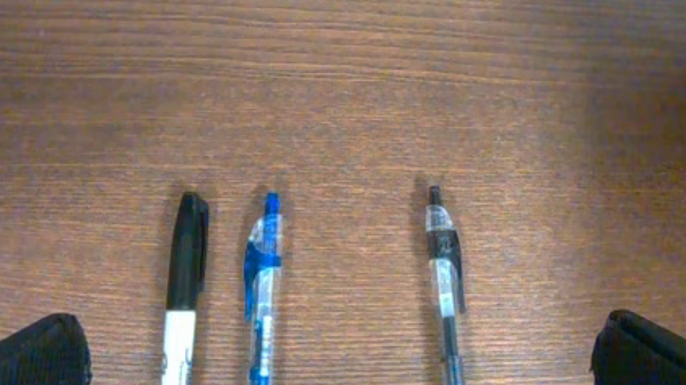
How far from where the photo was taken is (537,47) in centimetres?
26.3

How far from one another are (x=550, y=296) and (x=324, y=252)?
0.339ft

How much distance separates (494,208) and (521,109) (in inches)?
2.05

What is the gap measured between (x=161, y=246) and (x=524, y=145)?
175mm

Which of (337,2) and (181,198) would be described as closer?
(181,198)

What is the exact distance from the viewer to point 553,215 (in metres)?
0.246

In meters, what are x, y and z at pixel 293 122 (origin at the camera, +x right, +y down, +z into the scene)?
(-0.024, -0.034, 0.252)

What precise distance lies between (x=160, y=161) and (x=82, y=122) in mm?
43

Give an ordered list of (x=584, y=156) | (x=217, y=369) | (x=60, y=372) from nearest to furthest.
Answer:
(x=60, y=372) → (x=217, y=369) → (x=584, y=156)

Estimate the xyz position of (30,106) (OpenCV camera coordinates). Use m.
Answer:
(-0.149, -0.041, 0.250)

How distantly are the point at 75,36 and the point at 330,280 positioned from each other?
0.174m

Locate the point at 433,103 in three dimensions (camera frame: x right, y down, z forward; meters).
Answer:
(0.044, -0.044, 0.256)

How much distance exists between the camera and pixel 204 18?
26.2 centimetres

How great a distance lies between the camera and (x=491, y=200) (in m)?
0.247

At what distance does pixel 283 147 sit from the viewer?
0.249 meters

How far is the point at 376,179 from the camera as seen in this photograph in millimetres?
247

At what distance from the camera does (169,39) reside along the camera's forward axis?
258mm

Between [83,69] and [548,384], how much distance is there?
259 mm

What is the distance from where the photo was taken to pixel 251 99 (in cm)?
25.3

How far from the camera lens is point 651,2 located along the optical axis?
0.889 feet

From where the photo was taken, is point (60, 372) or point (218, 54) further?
point (218, 54)

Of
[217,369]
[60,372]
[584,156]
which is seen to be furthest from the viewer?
[584,156]
